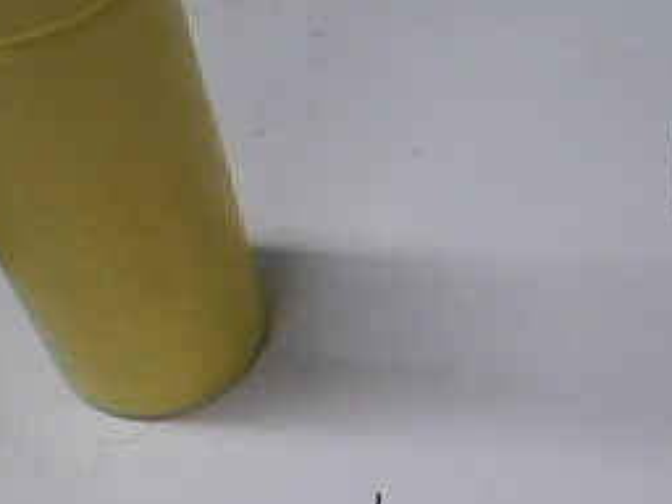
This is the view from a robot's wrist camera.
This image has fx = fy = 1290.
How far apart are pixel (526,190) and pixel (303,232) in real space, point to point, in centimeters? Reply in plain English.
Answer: My estimate is 7.3 cm.
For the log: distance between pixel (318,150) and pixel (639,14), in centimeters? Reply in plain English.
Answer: I get 12.7 cm.
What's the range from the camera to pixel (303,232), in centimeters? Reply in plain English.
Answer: Somewhere near 41.5 cm.
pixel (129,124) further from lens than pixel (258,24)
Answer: no
